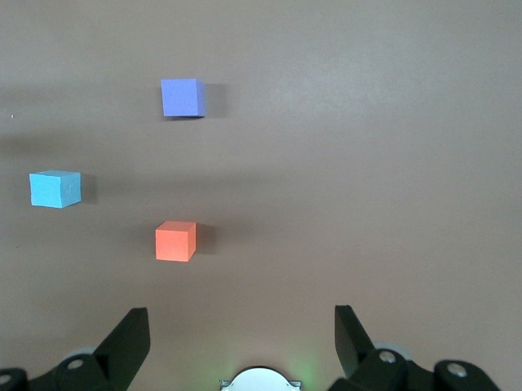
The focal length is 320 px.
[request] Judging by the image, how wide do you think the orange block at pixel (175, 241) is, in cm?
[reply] 7.6 centimetres.
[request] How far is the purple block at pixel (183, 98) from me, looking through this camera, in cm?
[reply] 52.8 centimetres.
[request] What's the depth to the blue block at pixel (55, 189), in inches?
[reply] 22.7 inches.
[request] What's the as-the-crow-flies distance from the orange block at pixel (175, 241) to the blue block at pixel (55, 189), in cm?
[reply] 24.0 centimetres.
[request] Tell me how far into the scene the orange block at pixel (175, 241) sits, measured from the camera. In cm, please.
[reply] 59.4 centimetres.
